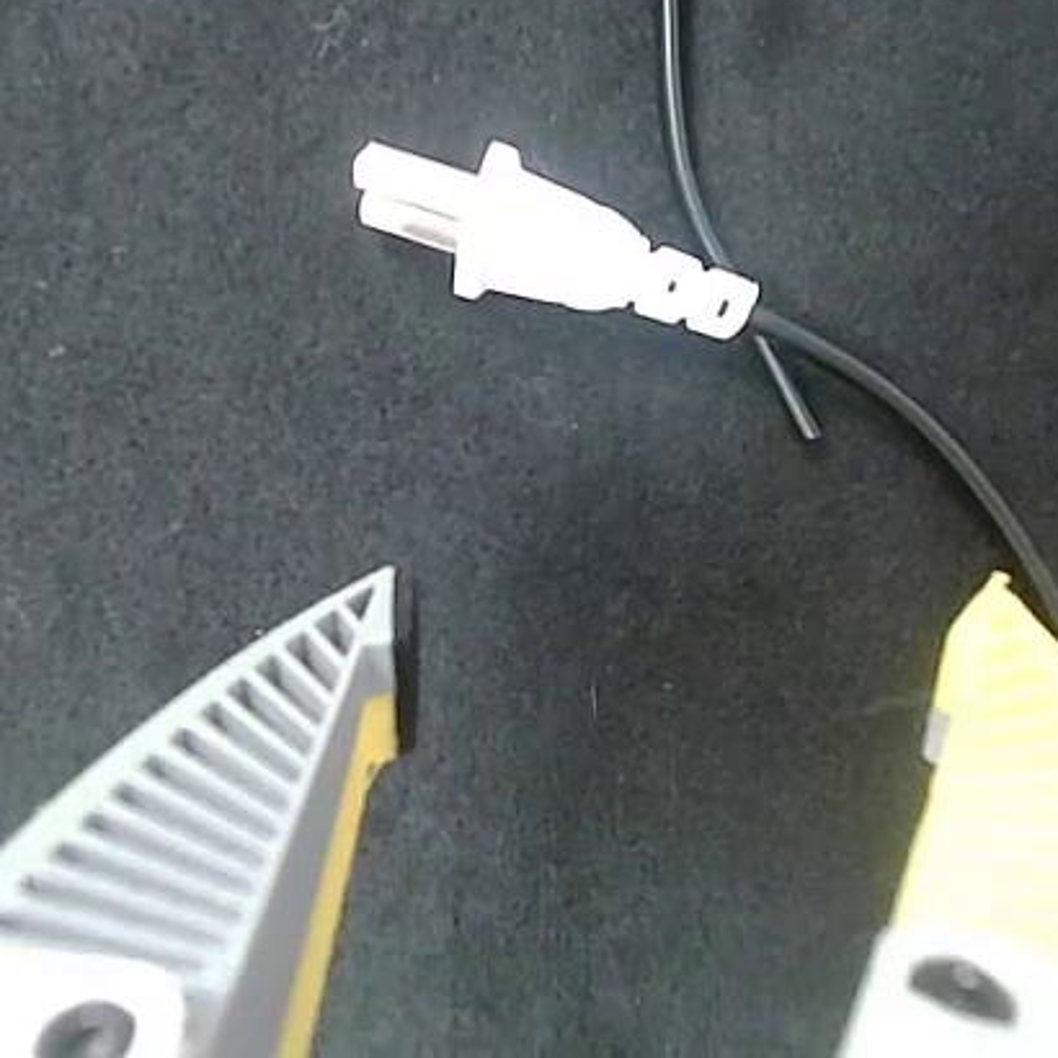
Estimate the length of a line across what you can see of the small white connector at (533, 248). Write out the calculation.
Real span ≈ 4.6 cm
Endpoints: (362, 152), (670, 325)
Span in pixels = √((670 - 362)² + (325 - 152)²) = 353 px
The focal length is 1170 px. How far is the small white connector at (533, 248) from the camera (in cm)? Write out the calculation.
Distance from the camera = focal length × real span / span in pixels = 1170 × 4.6 / 353 = 15.2 cm
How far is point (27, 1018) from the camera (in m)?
0.070
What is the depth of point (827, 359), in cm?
16.1
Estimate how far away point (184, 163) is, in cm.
16.8
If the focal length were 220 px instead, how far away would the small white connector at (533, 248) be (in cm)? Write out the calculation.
Distance from the camera = focal length × real span / span in pixels = 220 × 4.6 / 353 = 2.9 cm
